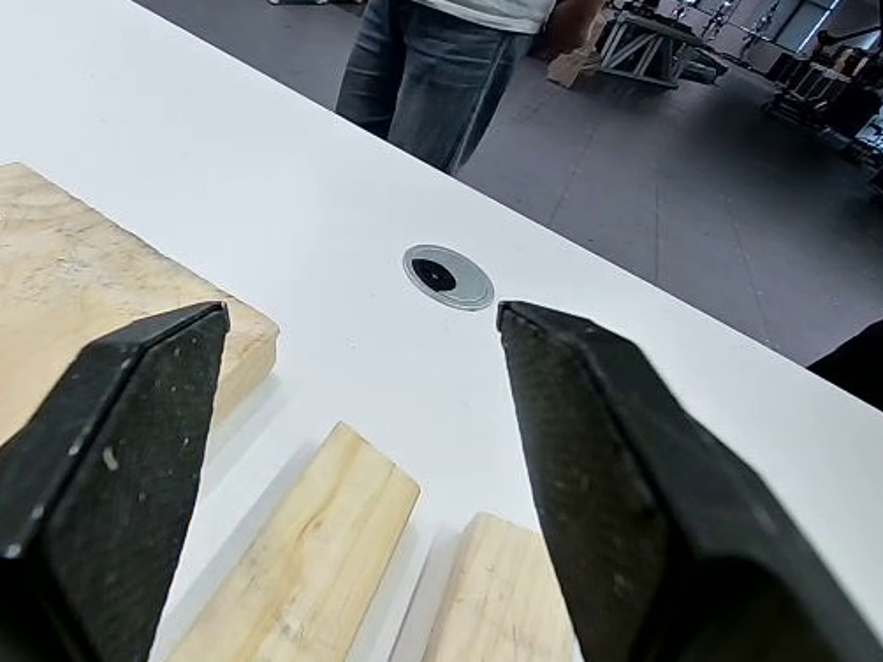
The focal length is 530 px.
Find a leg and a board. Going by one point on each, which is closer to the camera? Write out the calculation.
Leg: at (458, 58), depth ~ 91.5 cm
Board: at (287, 611), depth ~ 13.4 cm
Compare the depths: 13.4 < 91.5
Closer: board
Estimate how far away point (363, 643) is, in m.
0.15
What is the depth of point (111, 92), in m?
0.36
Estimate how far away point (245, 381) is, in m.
0.20
